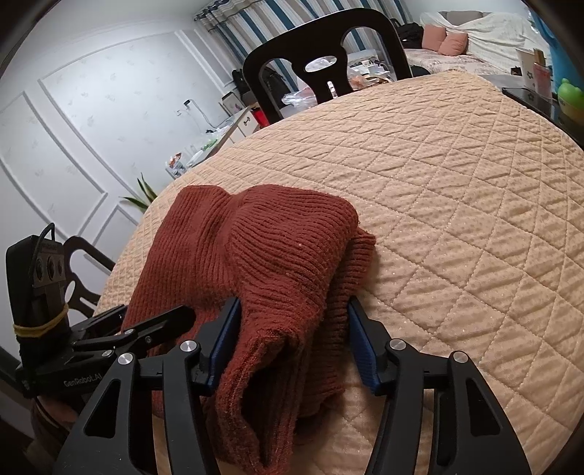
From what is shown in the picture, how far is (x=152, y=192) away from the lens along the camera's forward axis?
1443 millimetres

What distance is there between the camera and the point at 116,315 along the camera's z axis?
0.156m

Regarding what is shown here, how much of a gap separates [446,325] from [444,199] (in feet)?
0.286

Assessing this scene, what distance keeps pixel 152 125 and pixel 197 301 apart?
2204 mm

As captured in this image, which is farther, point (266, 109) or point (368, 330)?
point (266, 109)

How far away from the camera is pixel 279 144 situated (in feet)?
1.025

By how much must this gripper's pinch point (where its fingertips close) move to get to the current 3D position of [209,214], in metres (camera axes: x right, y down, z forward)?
(-0.070, -0.063, 0.052)

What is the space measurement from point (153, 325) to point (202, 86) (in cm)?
323.2

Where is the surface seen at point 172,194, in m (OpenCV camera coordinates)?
(-0.276, -0.121, 0.466)

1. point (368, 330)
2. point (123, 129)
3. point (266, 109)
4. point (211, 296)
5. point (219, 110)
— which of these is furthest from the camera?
point (219, 110)

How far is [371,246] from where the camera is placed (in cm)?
12.5

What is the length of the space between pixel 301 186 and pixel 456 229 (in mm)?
146

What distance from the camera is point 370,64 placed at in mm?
1155

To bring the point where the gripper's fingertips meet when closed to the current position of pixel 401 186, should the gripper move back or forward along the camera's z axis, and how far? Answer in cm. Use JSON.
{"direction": "forward", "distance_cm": 2.4}

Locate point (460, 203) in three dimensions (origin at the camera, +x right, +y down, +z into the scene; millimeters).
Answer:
(115, -29, 118)

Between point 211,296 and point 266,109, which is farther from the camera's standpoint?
point 266,109

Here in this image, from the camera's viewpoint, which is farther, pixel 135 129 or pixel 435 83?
pixel 135 129

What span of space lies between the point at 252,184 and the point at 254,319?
21.1cm

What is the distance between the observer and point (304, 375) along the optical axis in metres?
0.084

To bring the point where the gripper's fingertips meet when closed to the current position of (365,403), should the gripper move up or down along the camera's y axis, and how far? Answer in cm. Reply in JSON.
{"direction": "down", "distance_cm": 3.9}

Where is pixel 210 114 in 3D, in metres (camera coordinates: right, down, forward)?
(-0.995, -1.644, 2.341)

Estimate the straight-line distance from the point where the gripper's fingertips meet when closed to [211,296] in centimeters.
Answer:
5.2

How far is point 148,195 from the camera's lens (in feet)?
4.745

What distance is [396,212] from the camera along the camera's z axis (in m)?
0.142

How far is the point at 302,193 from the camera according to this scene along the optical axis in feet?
0.485

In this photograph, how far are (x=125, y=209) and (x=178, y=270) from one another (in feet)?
5.381

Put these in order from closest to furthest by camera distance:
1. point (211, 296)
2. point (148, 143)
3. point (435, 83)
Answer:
point (211, 296) → point (435, 83) → point (148, 143)
